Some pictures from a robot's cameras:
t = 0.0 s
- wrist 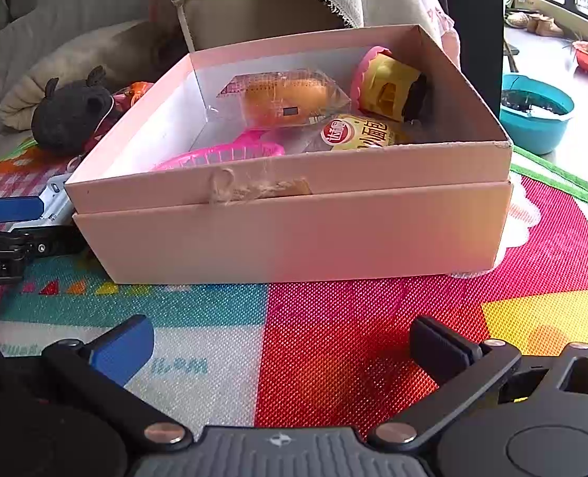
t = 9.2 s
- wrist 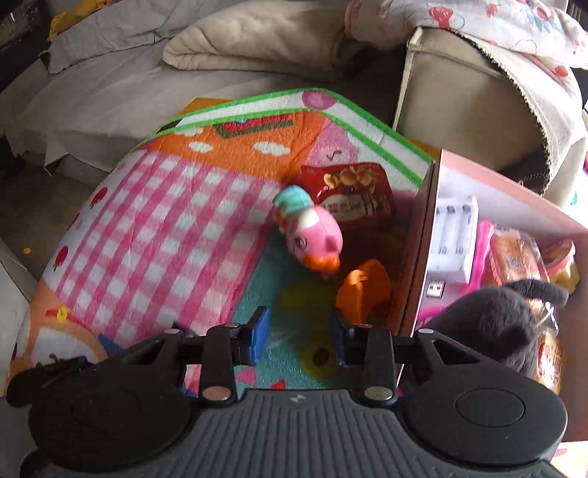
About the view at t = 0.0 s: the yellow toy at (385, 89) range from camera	0.258 m.
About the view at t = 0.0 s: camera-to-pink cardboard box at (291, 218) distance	0.157 m.
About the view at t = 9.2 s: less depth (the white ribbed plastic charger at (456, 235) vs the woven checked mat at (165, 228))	The white ribbed plastic charger.
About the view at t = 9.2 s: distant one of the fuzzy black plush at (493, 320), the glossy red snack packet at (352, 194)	The glossy red snack packet.
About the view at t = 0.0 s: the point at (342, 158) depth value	0.139 m.
